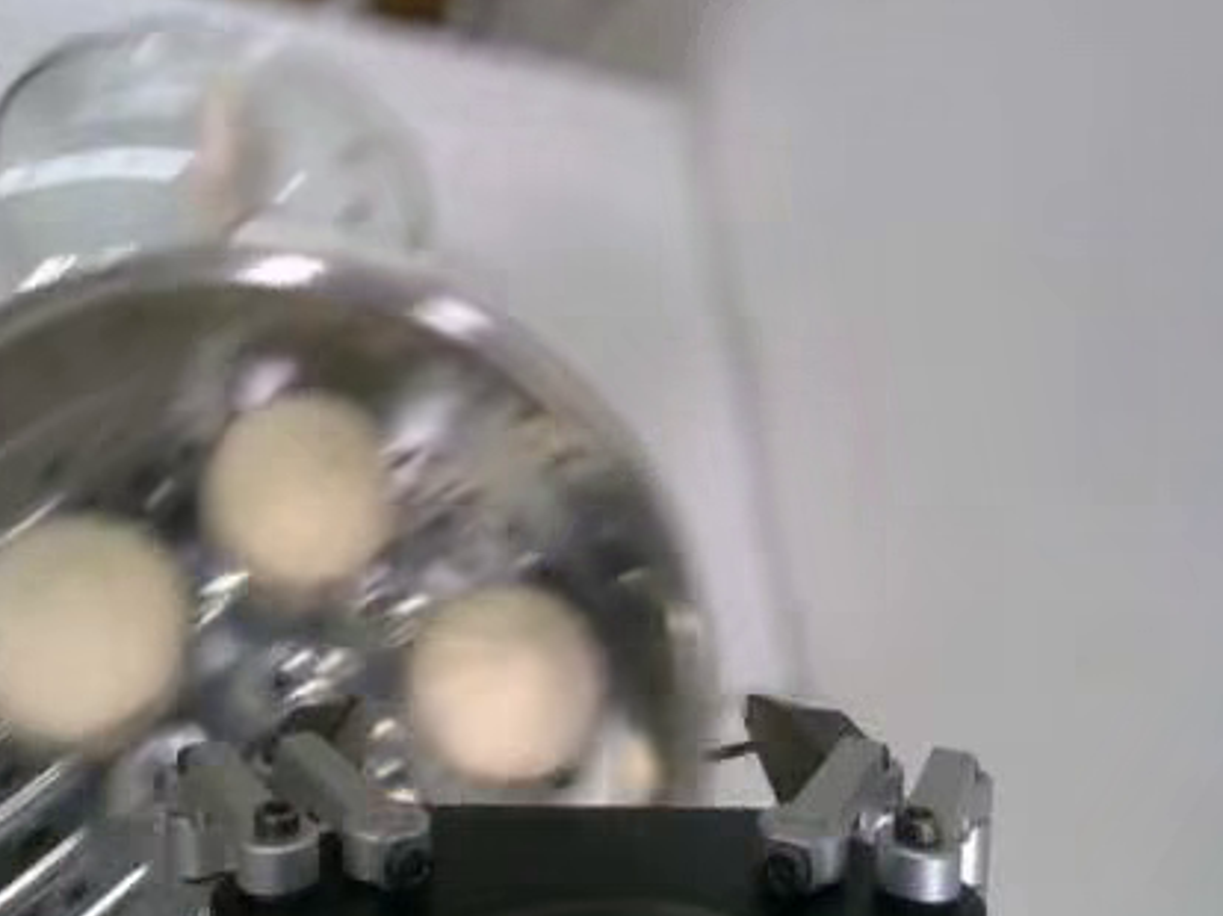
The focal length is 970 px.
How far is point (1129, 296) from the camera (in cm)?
41.0
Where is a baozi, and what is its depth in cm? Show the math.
Pixel: (75, 630)
Edge pixels: (21, 538), (126, 723)
Apparent size = sqrt((126 - 21)**2 + (723 - 538)**2) = 213 px
Real size ~ 7.3 cm
Distance = focal length * real size / apparent size = 970 * 7.3 / 213 = 33.2 cm
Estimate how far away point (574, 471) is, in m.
0.39
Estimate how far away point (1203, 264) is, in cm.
37.9
